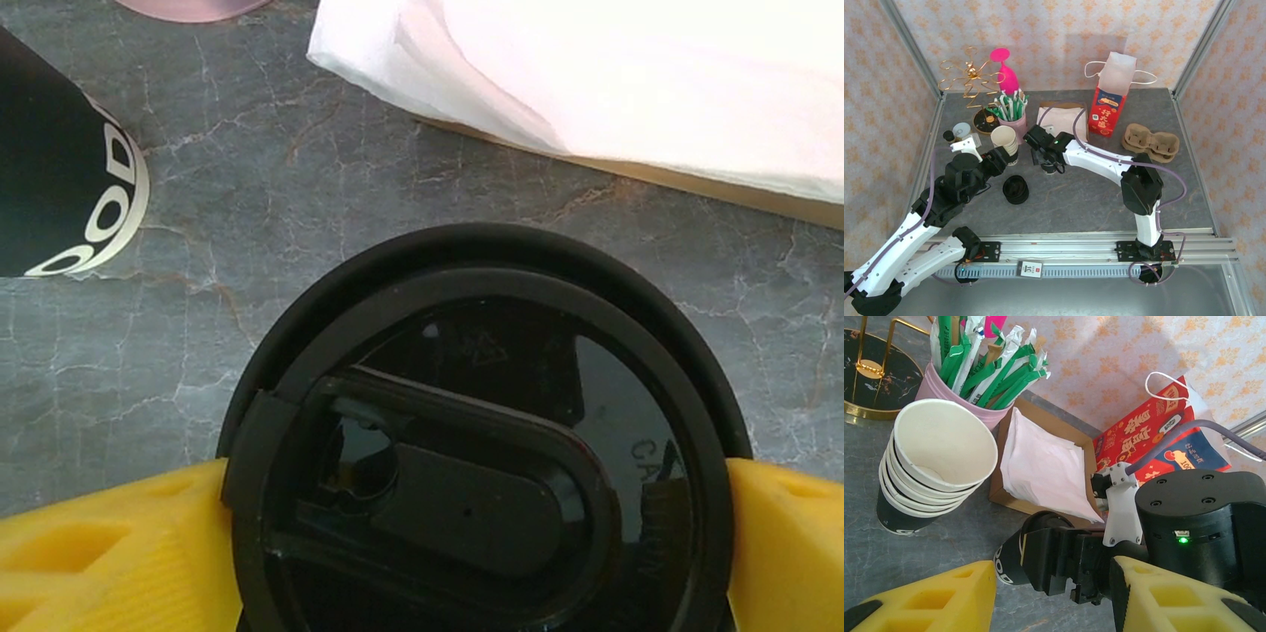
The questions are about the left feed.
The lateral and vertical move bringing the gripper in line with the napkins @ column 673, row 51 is 5.2 centimeters to the right and 5.6 centimeters up.
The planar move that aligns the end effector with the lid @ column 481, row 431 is 0.1 centimeters to the left and 1.5 centimeters up.
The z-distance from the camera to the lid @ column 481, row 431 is 8.4 centimeters.
